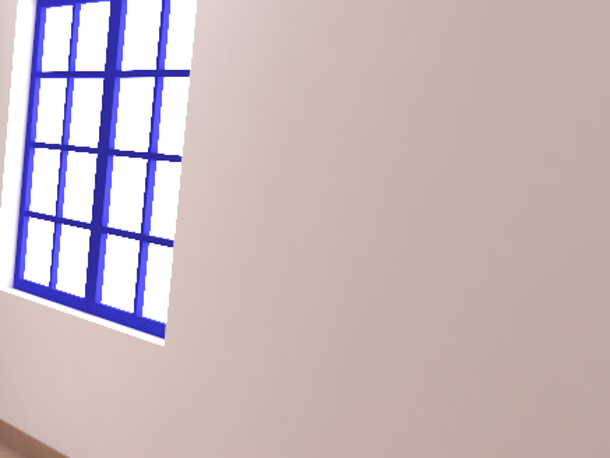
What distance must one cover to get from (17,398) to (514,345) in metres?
3.26

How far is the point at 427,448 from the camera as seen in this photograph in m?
3.47

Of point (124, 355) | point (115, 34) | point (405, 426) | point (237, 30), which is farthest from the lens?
point (115, 34)

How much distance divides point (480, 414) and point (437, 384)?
0.62 feet

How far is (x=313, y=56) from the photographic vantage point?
405cm

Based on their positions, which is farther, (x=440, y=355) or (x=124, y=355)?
(x=124, y=355)

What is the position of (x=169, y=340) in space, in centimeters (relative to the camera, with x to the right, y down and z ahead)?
(-51, 42, 470)

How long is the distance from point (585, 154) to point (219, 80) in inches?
70.5

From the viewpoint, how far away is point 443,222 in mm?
3482

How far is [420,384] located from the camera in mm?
3515

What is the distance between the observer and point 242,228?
14.2ft

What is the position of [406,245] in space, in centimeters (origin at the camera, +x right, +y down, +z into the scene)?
(30, 5, 360)

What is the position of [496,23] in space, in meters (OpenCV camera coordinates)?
(0.52, -0.55, 3.36)

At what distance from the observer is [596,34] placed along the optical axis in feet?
10.1

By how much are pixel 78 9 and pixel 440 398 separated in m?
3.11

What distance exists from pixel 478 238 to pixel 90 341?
7.80ft

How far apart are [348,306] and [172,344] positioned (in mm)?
1093

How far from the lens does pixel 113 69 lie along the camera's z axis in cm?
542

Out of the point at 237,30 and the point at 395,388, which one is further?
the point at 237,30

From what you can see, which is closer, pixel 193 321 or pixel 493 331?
pixel 493 331

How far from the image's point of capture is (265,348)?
164 inches

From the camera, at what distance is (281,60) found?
420 centimetres

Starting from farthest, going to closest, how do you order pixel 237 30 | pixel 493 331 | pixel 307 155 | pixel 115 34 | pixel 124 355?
pixel 115 34, pixel 124 355, pixel 237 30, pixel 307 155, pixel 493 331
